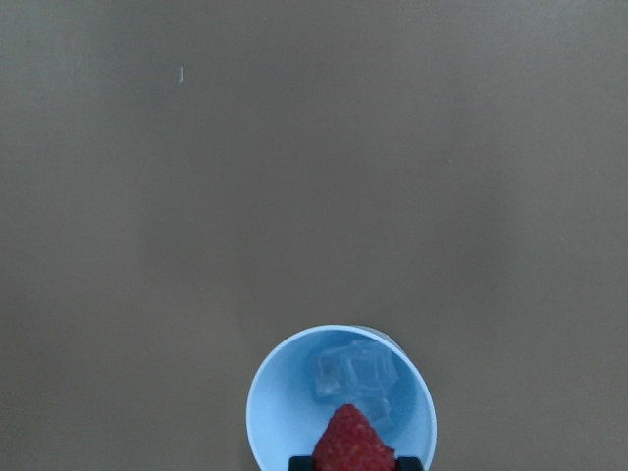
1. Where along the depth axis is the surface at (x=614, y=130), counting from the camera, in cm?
approx. 24.3cm
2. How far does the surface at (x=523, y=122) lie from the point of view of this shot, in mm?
approx. 253mm
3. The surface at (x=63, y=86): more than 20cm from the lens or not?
yes
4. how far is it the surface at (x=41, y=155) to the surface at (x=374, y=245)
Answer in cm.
approx. 23.9cm
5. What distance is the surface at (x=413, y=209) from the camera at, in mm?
approx. 261mm
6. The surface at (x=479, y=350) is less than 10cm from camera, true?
no
